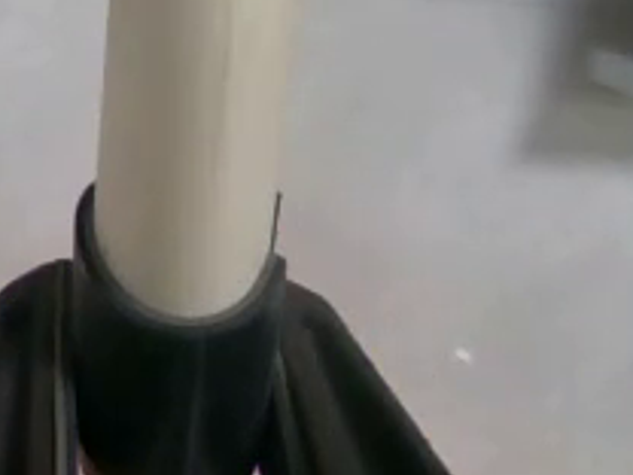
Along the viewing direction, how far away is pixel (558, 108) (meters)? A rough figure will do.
0.80 m
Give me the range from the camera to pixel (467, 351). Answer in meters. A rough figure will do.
0.87 m
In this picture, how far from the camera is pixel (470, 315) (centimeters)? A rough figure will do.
86 cm
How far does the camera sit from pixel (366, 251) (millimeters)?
795 mm
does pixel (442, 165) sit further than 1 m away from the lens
no
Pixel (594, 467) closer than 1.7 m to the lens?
yes
